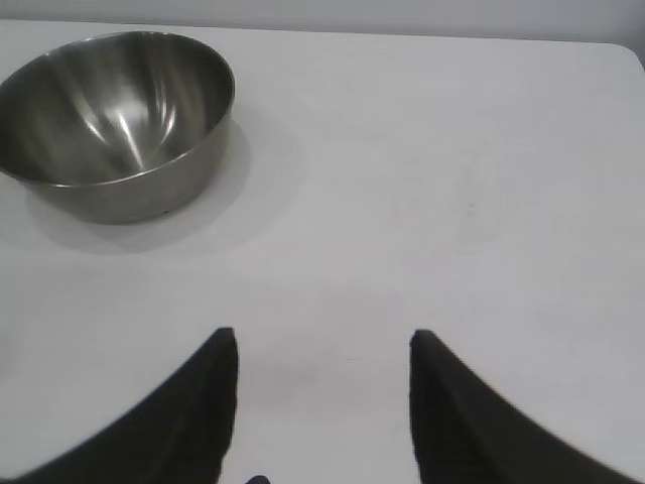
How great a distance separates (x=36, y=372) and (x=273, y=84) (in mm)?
291

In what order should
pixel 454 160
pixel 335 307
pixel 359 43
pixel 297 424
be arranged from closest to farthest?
pixel 297 424
pixel 335 307
pixel 454 160
pixel 359 43

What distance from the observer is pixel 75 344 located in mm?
288

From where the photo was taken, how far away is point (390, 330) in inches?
11.40

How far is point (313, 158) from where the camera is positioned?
38.5cm

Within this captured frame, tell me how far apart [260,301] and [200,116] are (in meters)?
0.17

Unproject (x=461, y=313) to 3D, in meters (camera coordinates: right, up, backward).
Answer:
(0.077, -0.047, -0.296)

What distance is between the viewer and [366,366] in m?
0.28

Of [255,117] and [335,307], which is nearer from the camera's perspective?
[335,307]

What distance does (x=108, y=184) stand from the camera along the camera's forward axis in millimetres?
287

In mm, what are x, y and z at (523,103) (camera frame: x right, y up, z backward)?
(161, 104, -425)

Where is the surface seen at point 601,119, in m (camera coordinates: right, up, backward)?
(0.215, 0.087, -0.408)

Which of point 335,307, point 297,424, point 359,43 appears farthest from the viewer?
point 359,43

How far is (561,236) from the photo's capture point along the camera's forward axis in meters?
0.33

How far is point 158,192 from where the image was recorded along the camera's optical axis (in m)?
0.32

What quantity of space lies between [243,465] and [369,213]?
0.570 ft

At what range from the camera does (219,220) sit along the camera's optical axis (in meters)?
0.35

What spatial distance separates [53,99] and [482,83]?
1.105ft

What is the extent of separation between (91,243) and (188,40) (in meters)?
0.16

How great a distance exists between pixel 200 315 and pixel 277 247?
6.5 centimetres

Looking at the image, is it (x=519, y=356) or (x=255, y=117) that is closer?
(x=519, y=356)

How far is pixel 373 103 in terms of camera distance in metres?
0.43
